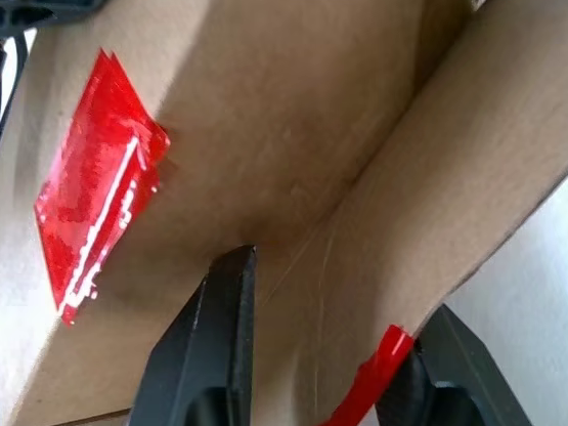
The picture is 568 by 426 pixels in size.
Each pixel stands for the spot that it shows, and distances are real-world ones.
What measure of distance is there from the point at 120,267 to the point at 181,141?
2.8 cm

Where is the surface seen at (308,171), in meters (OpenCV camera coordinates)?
(0.005, -0.009, 0.087)

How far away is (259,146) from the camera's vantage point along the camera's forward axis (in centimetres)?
7.6

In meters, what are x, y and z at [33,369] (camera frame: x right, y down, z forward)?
(-0.057, 0.036, 0.090)

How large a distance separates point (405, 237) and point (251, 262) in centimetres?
3.1

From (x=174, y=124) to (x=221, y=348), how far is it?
36 millimetres

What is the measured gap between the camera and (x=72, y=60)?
9.0 cm

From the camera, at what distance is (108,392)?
9.8 centimetres

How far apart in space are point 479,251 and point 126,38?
6.7 cm

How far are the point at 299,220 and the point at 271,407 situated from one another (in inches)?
1.70

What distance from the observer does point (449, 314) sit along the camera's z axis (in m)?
0.062

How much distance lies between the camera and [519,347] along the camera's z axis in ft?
0.306

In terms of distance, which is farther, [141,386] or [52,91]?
[52,91]

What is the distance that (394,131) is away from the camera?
78 millimetres

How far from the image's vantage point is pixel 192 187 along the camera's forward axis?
74 mm

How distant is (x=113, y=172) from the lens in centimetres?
6.5

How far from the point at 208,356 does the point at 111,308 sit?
3.3cm

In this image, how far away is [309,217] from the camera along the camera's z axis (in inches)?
3.78

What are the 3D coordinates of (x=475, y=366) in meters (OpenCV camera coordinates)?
(0.029, 0.023, 0.060)
